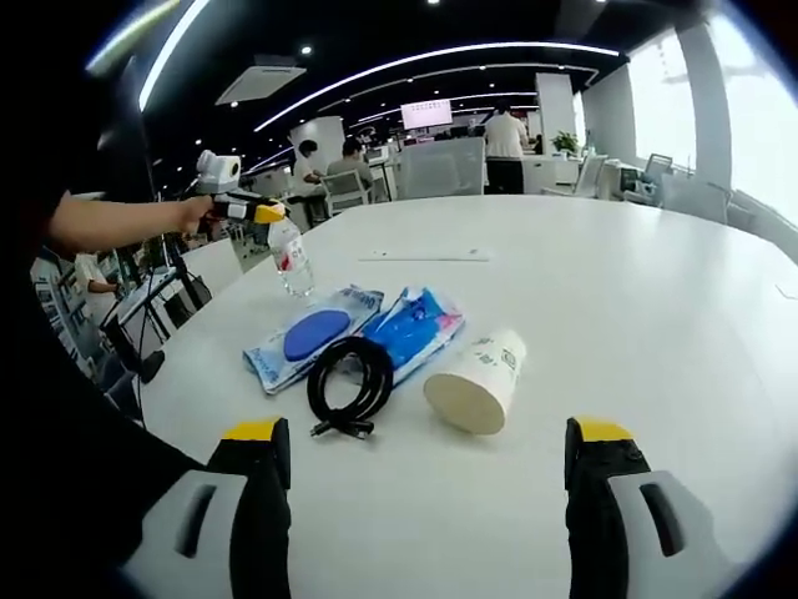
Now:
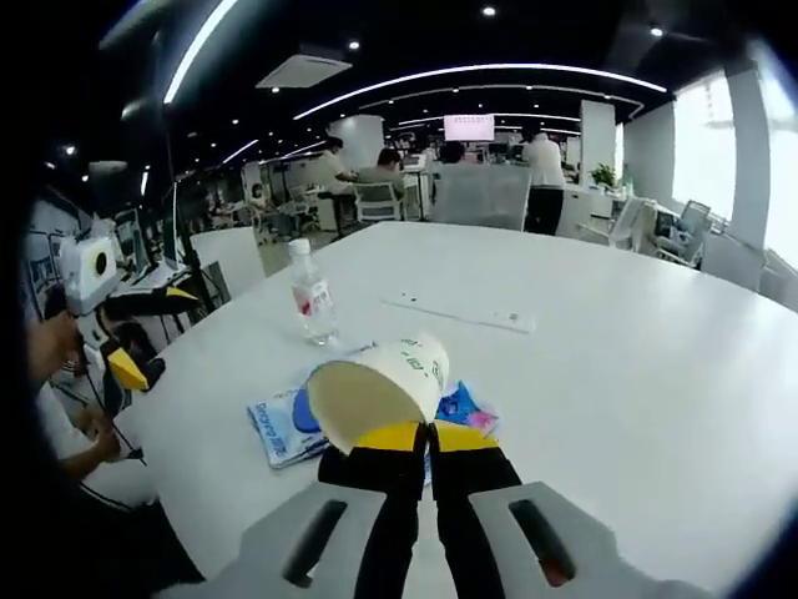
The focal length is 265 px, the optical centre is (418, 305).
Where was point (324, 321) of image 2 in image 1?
[303, 276]
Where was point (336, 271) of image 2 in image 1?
[313, 248]
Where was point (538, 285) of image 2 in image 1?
[496, 228]
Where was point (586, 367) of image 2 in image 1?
[546, 276]
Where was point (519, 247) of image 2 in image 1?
[482, 206]
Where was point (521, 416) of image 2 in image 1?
[488, 315]
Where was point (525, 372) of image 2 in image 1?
[488, 285]
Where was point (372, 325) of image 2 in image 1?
[349, 276]
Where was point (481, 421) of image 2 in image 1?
[447, 320]
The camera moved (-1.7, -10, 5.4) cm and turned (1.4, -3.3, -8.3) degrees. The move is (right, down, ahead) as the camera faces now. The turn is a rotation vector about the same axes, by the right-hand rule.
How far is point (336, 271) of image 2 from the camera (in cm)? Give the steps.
Match in image 1: (313, 248)
Lens distortion: too large to triangulate
Depth ≈ 71.4 cm
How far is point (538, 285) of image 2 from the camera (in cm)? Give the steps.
Match in image 1: (496, 228)
Lens distortion: too large to triangulate
Depth ≈ 56.9 cm
